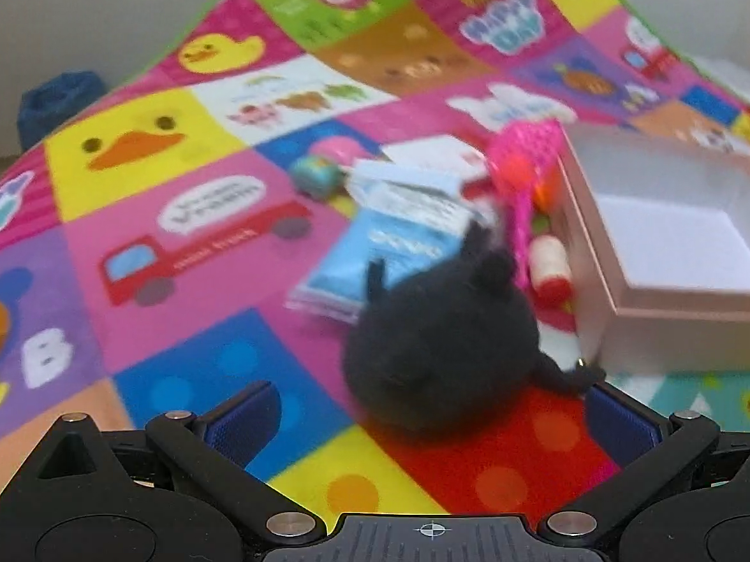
the small spool width estimate:
3 cm.
the black plush toy compared to the blue packet, nearer:
The black plush toy.
the small spool observed depth:
29 cm.
